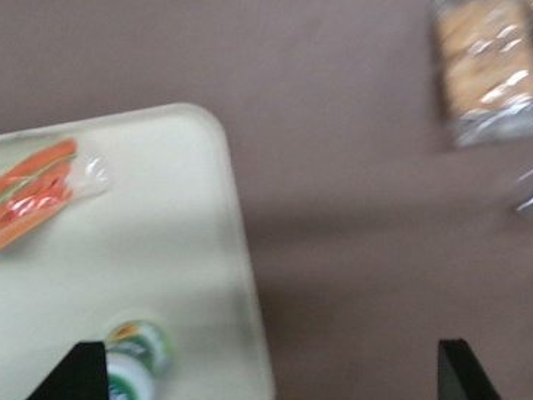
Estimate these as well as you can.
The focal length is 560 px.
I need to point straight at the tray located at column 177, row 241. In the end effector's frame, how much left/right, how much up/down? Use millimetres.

Go 98 millimeters to the left and 53 millimeters down.

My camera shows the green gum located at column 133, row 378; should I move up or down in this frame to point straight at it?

Should be down.

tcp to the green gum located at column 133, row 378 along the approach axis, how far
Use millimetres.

Roughly 191 millimeters ahead of the tips.

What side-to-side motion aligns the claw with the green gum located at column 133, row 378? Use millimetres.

About 107 millimeters to the left.

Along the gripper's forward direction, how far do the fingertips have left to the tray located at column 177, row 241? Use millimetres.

That'd be 281 millimeters.

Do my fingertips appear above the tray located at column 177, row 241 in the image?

No.

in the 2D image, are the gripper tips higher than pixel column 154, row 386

Yes.

